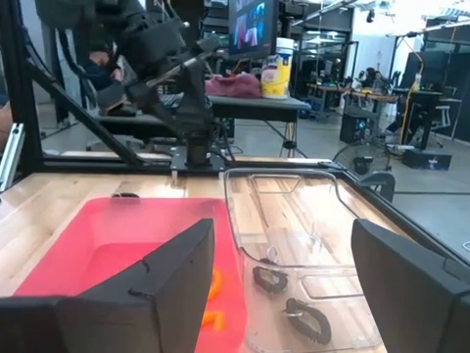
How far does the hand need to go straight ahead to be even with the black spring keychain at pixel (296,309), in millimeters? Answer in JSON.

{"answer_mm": 188}

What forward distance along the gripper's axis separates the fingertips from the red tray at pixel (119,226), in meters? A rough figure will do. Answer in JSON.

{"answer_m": 0.29}

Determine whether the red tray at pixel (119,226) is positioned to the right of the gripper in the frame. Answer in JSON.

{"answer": false}

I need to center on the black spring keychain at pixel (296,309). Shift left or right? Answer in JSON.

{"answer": "right"}

